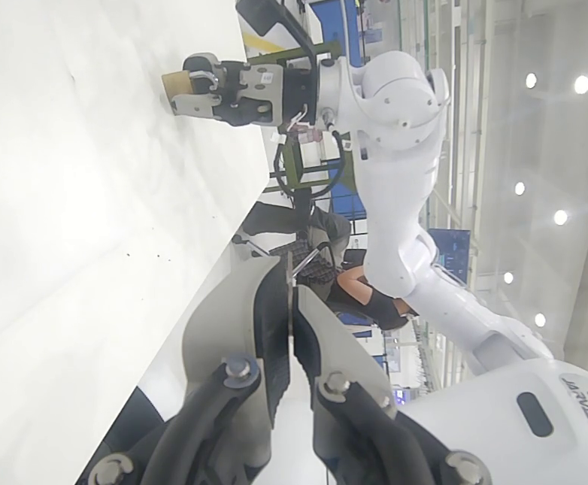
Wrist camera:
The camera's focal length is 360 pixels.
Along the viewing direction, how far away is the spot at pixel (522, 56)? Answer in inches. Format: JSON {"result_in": 175.1}
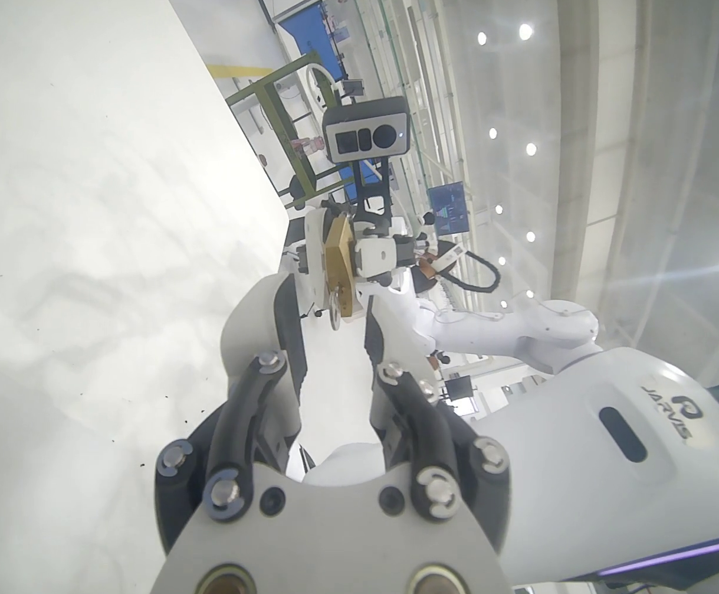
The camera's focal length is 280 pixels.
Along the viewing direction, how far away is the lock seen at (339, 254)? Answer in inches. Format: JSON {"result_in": 5.3}
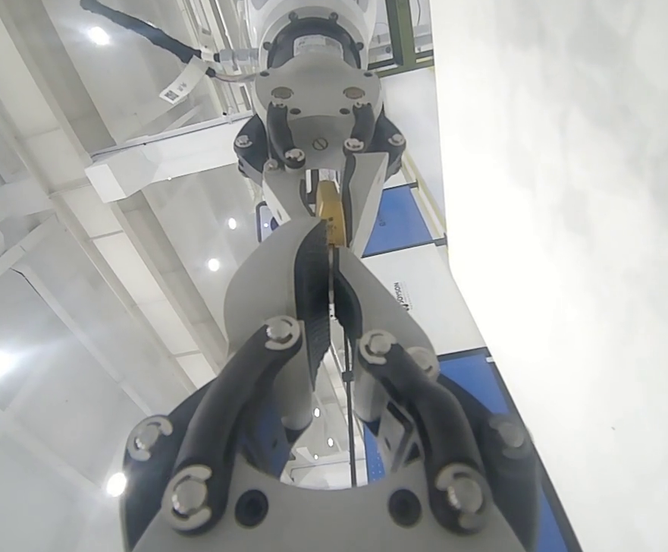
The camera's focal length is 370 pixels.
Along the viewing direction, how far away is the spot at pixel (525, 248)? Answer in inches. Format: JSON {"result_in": 15.5}
